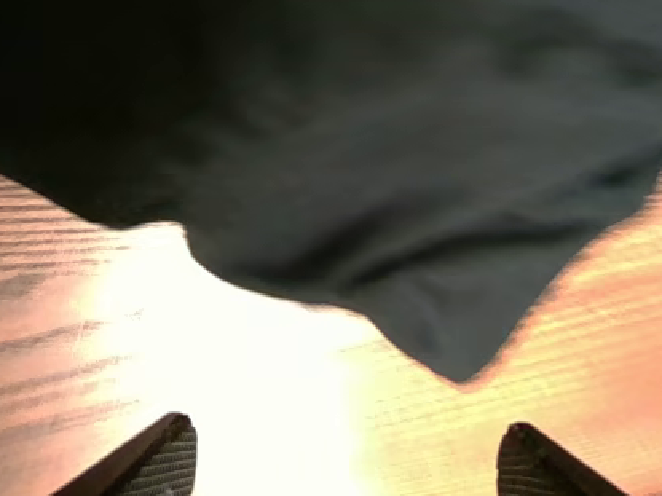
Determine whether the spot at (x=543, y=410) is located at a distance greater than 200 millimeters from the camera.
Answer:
Yes.
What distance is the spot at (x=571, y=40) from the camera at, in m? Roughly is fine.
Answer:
0.15 meters.
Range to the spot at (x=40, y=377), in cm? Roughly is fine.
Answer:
17 centimeters.
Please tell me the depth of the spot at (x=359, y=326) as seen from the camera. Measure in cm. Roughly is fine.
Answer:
19 centimeters.
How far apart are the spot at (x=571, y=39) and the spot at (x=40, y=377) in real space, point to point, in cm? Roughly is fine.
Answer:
19 centimeters.
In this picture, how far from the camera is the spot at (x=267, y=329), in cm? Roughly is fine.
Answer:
18 centimeters.
